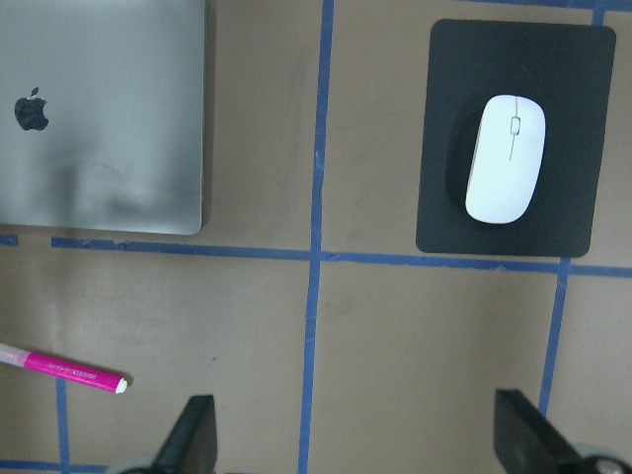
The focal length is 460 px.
Relative to the jaws and in their own frame, the mouse at (512, 128) is 0.154 meters to the right, 0.124 meters up and 0.250 meters forward.
